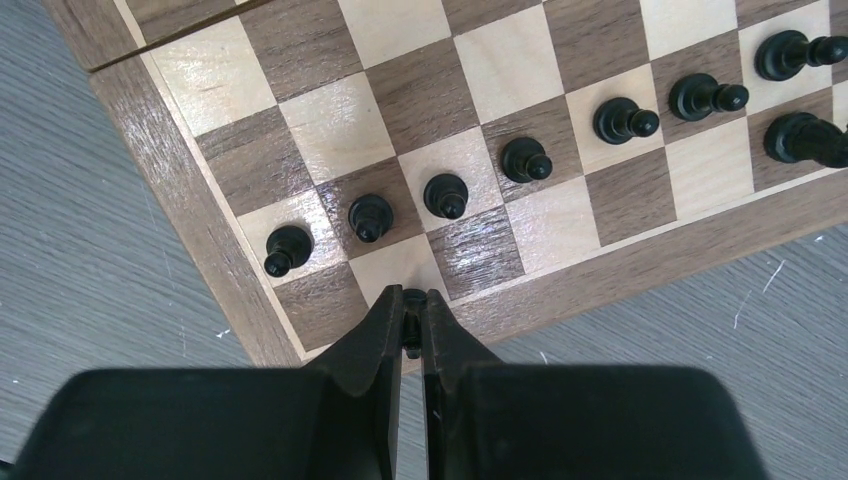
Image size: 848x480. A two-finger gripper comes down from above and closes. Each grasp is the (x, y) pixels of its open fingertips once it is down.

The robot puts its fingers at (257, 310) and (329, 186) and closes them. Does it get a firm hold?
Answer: Yes

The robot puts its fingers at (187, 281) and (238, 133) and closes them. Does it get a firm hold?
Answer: No

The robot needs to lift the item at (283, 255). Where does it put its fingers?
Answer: [[268, 283], [307, 212]]

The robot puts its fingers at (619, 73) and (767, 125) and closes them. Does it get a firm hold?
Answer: No

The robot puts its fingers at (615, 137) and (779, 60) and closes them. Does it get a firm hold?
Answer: No

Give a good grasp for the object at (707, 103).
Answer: [[699, 15], [699, 173]]

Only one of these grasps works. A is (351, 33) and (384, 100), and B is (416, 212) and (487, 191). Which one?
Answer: B

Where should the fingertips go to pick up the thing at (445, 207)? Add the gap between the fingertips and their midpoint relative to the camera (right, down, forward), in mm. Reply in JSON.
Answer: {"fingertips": [[422, 161], [469, 230]], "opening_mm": 30, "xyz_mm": [10, -17, 149]}

